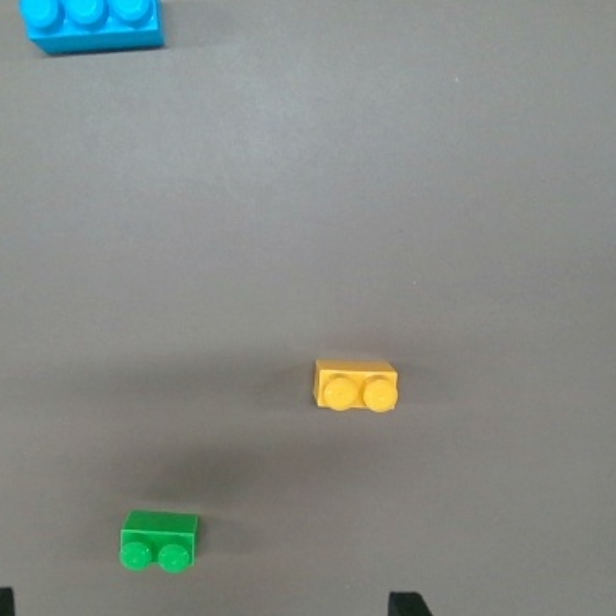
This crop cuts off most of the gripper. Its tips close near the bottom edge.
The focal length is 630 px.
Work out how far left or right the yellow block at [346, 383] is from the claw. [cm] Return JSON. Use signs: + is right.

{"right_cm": 8.9}

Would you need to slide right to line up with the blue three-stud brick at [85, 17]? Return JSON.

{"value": false}

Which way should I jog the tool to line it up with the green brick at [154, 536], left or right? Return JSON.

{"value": "left"}

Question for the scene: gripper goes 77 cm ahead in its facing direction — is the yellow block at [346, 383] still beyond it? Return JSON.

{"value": false}

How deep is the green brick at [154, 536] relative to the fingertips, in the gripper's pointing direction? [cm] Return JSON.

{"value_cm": 35.8}

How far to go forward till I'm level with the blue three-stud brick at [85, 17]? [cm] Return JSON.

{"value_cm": 29.5}

